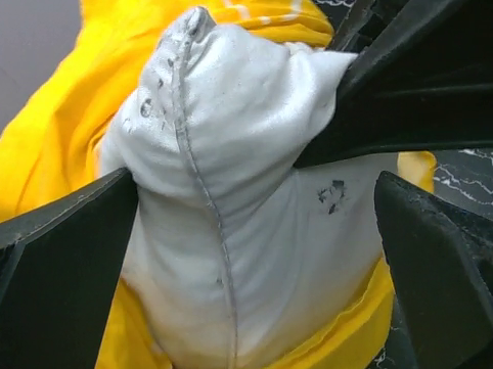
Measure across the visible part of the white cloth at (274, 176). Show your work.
Real size: about 8.8 cm
Endpoints: (139, 207), (369, 156)
Size in the image = sqrt((369 - 139)^2 + (207 - 156)^2) = 236 px
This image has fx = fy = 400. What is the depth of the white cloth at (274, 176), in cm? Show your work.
Distance from the camera = focal length * real size / size in the image = 400 * 8.8 / 236 = 14.9 cm
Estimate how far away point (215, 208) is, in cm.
12.8
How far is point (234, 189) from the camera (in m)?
0.126
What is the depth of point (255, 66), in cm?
12.1
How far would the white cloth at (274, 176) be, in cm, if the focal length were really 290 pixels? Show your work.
Distance from the camera = focal length * real size / size in the image = 290 * 8.8 / 236 = 10.8 cm
